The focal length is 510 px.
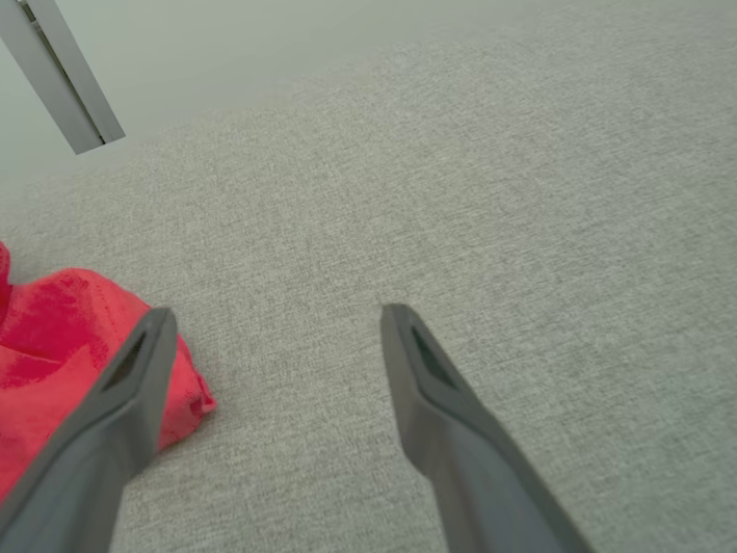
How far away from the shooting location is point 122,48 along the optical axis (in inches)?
22.70

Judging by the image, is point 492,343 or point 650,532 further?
point 492,343

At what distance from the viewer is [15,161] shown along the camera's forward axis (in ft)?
2.013

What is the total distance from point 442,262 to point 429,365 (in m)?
0.114

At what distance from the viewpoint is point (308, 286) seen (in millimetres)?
207

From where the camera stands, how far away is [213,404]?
0.172 meters

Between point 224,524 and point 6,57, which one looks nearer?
point 224,524

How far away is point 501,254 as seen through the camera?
0.678 ft

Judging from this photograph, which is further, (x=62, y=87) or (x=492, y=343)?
(x=62, y=87)

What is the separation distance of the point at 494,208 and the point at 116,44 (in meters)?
0.554

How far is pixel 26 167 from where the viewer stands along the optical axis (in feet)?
2.044

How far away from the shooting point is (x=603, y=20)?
34.4 cm

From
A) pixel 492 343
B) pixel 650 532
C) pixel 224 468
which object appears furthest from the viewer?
pixel 492 343

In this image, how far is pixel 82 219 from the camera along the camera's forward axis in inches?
10.76

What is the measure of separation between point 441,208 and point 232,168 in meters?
0.123

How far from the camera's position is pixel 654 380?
0.164 metres

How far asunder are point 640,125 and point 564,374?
14.1cm

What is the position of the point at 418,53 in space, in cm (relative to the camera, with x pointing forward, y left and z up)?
(35.9, -3.3, 15.0)

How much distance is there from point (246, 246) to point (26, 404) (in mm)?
112

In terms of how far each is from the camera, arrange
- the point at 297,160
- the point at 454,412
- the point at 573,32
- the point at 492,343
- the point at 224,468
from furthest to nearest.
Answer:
1. the point at 573,32
2. the point at 297,160
3. the point at 492,343
4. the point at 224,468
5. the point at 454,412

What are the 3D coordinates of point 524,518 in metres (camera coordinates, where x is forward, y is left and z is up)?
(0.069, -0.019, -0.031)

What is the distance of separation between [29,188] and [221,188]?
176 millimetres

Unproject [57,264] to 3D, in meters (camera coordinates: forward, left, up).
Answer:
(0.243, 0.161, 0.006)
